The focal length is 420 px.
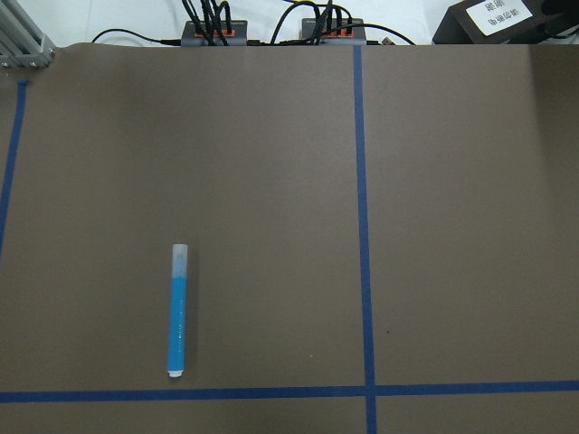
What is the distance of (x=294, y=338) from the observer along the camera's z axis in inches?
16.94

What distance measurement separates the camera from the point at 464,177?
1.556 ft

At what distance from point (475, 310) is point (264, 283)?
22.4 cm

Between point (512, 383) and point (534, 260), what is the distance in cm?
13.1

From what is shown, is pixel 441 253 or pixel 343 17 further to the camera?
pixel 343 17

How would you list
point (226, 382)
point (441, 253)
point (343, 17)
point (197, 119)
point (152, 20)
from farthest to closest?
point (152, 20) → point (343, 17) → point (197, 119) → point (441, 253) → point (226, 382)

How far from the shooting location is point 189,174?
473 mm

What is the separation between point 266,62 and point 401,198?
23.1 centimetres

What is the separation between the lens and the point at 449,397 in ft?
1.370

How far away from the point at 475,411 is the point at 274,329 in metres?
0.216

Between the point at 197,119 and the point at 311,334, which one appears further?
the point at 197,119

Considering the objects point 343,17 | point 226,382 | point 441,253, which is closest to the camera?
point 226,382

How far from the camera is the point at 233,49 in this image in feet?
1.684

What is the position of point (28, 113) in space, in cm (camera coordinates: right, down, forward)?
(-30.7, -12.0, 49.0)

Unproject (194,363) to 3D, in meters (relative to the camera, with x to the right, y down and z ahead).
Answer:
(-0.096, 0.151, 0.423)

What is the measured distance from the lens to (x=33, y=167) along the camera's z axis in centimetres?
47.4

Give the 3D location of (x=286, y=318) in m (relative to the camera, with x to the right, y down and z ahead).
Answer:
(-0.004, 0.108, 0.435)

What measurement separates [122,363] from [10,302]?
138 millimetres

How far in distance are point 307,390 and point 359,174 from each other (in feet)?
0.780

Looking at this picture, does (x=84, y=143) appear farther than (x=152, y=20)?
No

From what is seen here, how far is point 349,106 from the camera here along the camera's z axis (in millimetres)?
495

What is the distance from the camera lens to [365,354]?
427 millimetres

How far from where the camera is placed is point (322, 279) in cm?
44.5
